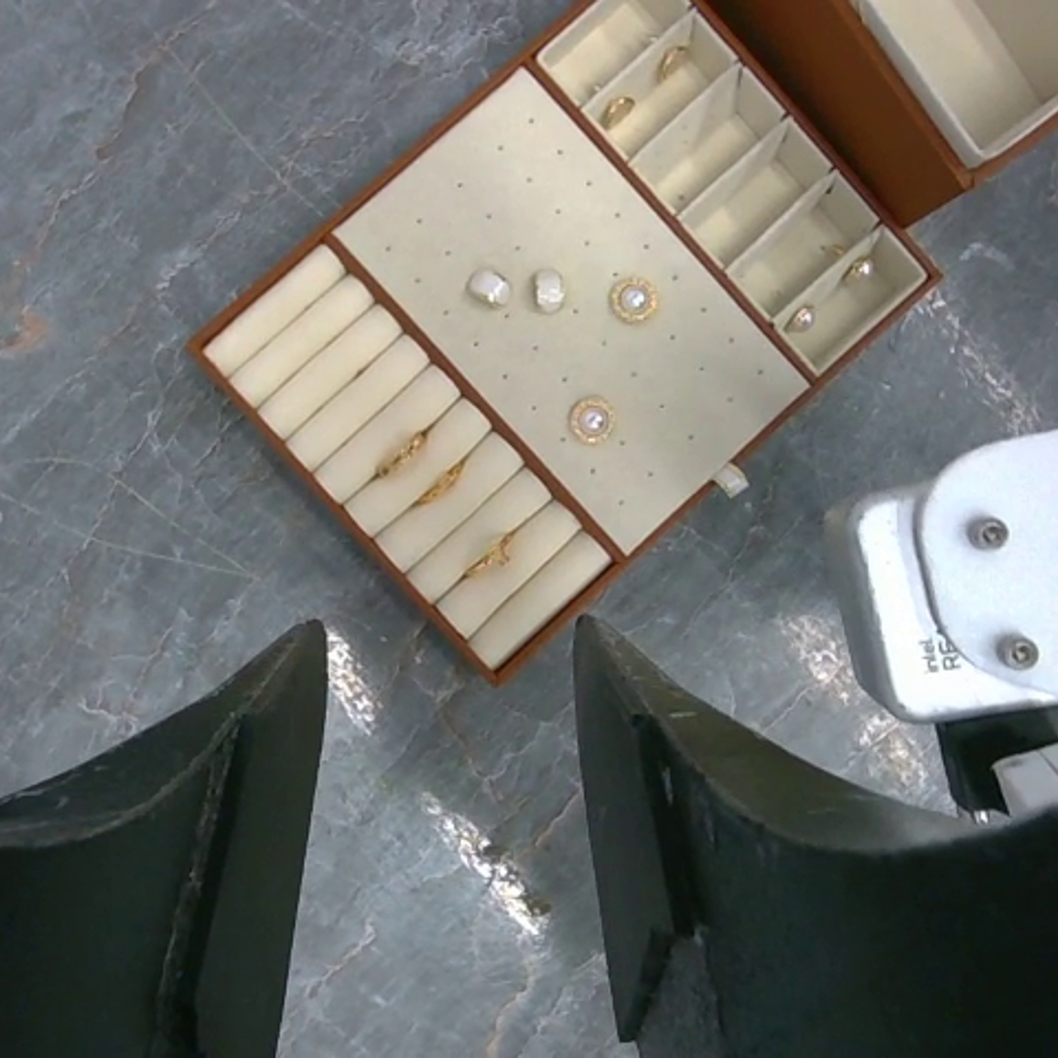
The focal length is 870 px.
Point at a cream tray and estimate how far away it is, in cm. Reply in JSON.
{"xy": [633, 155], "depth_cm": 30.4}
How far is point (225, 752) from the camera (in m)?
0.090
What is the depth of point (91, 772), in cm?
8.5
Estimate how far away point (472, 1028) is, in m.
0.316
